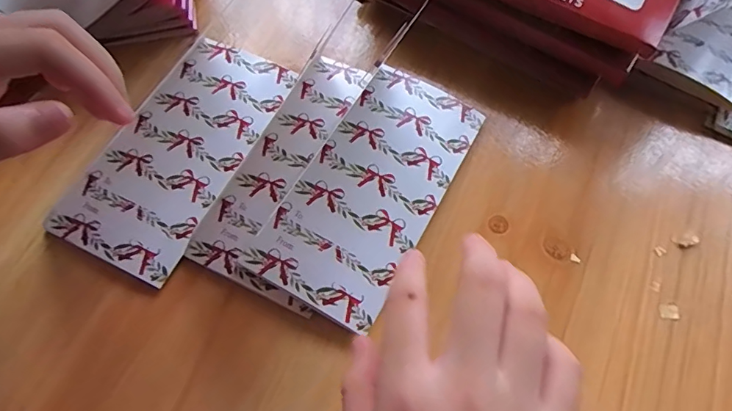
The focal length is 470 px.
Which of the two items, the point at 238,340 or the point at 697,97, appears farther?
the point at 697,97

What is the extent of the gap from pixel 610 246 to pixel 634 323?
4.8cm

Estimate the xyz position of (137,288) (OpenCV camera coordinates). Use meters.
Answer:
(-0.132, 0.048, 0.273)

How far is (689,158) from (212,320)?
1.086ft

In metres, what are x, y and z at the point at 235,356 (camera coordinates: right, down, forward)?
(-0.072, 0.084, 0.261)

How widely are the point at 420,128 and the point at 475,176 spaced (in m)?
0.048

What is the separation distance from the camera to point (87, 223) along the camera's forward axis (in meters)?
0.286

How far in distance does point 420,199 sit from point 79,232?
0.683ft

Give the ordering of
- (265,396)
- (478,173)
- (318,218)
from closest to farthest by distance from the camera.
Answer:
(265,396), (318,218), (478,173)

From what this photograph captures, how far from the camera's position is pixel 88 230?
283 mm

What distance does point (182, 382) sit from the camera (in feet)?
0.839

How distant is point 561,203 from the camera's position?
30.9 cm

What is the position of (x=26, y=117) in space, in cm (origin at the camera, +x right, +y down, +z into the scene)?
(-12.2, -3.2, 16.9)

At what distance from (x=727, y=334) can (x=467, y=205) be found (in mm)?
166

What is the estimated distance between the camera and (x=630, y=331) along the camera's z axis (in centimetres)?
27.3

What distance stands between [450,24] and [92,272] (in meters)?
0.290

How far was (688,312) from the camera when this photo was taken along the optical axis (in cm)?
28.0

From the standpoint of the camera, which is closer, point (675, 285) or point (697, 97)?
point (675, 285)

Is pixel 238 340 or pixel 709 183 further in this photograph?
pixel 709 183

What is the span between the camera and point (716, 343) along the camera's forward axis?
0.272 m

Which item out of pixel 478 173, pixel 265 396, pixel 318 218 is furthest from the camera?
pixel 478 173

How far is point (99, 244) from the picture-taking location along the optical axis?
0.909 feet

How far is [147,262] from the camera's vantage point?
0.274 m
